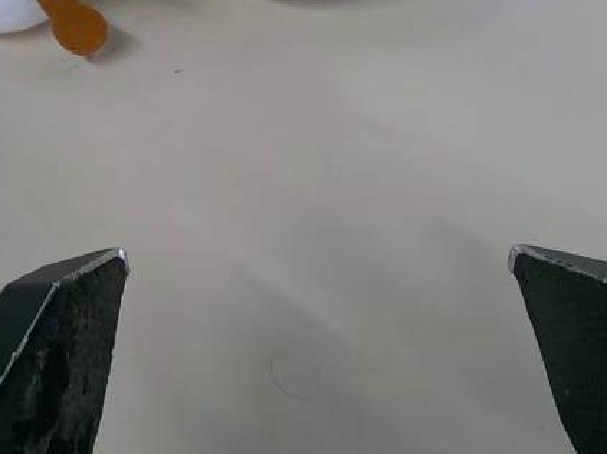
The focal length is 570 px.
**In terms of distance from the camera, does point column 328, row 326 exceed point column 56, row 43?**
No

